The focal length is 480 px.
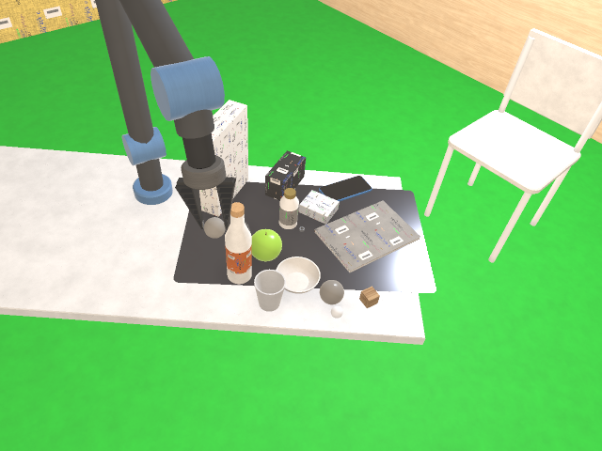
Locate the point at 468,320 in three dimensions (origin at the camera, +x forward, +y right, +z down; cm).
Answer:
(200.6, 69.7, 39.6)

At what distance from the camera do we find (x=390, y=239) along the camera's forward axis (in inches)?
51.13

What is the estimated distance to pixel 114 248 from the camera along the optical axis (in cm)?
122.6

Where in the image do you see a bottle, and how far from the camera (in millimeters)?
[289,209], 1259 millimeters

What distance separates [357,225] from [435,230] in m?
1.147

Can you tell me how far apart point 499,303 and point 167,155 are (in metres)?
1.814

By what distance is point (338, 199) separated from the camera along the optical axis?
1395 mm

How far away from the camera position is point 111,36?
103.6 cm

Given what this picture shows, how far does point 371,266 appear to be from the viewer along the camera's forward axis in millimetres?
1241

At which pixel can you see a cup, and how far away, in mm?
(269, 286), 1138 mm

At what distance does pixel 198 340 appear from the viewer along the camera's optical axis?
73.22 inches

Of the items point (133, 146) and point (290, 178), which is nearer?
point (133, 146)

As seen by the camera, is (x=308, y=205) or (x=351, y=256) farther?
(x=308, y=205)

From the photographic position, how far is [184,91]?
0.708 meters

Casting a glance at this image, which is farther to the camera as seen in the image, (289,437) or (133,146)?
(289,437)

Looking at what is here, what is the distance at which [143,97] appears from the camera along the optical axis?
1.152 metres

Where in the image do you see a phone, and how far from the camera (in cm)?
(346, 188), 143.2 cm

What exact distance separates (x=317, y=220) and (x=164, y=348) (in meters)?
0.885

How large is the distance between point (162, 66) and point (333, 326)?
0.672 m

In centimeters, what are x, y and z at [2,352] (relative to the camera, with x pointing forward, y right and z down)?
(177.2, -109.4, 46.7)
